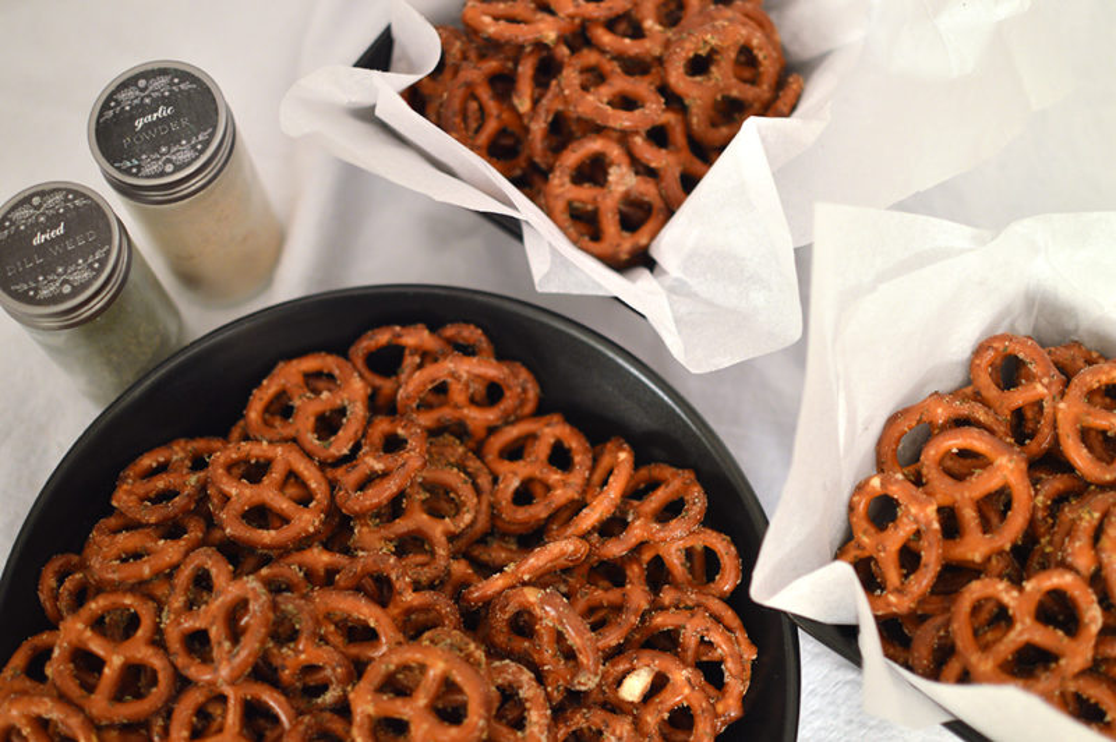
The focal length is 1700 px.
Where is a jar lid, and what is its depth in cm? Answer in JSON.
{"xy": [161, 131], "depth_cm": 54.3}
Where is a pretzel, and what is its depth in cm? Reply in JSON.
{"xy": [1027, 629], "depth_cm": 48.6}
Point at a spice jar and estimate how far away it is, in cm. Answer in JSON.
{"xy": [187, 179], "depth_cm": 53.9}
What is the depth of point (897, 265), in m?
0.537
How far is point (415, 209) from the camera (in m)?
0.633
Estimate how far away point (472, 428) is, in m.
0.556
